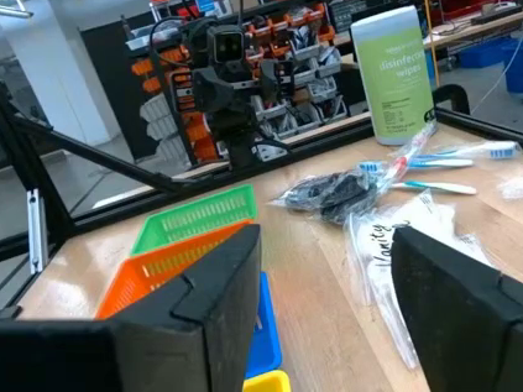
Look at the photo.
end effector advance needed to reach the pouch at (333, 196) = 14.2 in.
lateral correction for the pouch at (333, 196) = Right.
